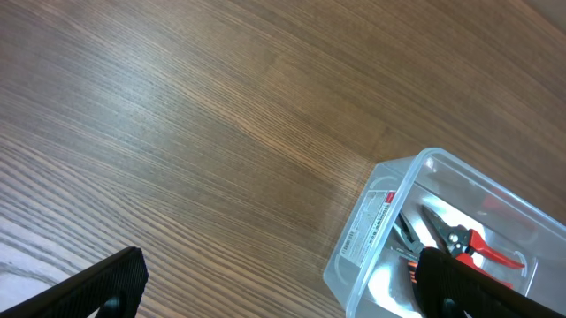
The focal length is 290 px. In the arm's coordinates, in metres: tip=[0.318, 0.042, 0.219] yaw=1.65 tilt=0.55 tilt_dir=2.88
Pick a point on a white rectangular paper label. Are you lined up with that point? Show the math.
White rectangular paper label: at (378, 199)
Where the gripper would land: (239, 202)
Offset right in the picture ≈ 0.135 m
Offset up in the picture ≈ 0.008 m
Picture right, in the arm's axes = (cos(yaw), sin(yaw)) = (cos(1.65), sin(1.65)) = (-0.079, 0.997)
Picture up, in the arm's axes = (-sin(yaw), cos(yaw)) = (-0.997, -0.079)
Move = offset right × picture right + offset up × picture up = 0.135 × (-0.079, 0.997) + 0.008 × (-0.997, -0.079) = (-0.019, 0.134) m
New position = tip + move = (0.318, 0.042) + (-0.019, 0.134) = (0.299, 0.176) m
Length of the move = √((-0.019)² + 0.134²) = 0.135 m
Lined up (within 0.02 m)? 0.135 ≥ 0.02, so no
